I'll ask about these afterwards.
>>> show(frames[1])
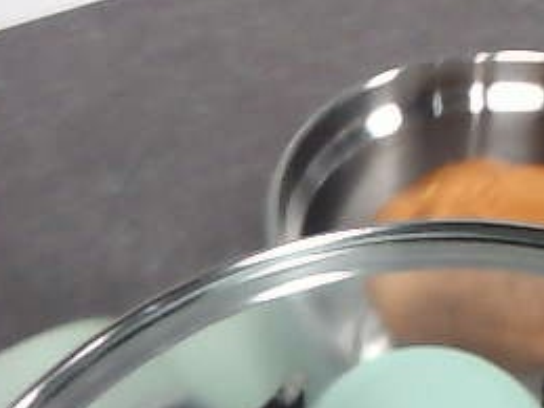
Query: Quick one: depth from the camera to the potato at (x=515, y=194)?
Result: 0.277 metres
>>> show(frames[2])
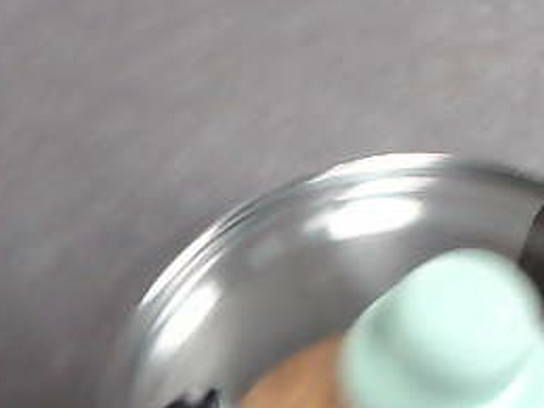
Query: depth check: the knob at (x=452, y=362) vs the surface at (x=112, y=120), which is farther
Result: the surface at (x=112, y=120)
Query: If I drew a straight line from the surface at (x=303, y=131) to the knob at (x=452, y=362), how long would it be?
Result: 0.295 metres
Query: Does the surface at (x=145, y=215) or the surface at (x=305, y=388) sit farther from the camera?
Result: the surface at (x=145, y=215)
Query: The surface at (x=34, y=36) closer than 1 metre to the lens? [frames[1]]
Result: yep
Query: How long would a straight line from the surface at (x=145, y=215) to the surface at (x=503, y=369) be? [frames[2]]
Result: 0.277 metres
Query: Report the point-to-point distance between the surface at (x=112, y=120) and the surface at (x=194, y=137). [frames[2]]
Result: 0.042 metres
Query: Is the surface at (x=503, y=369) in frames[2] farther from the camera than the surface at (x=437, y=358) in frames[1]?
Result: yep
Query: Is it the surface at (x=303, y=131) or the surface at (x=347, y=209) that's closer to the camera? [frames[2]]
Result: the surface at (x=347, y=209)
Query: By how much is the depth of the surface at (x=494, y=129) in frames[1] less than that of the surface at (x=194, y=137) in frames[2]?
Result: 0.166 metres
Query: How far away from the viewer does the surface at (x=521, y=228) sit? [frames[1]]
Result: 0.178 metres
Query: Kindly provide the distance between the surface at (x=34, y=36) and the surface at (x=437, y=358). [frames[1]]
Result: 0.520 metres
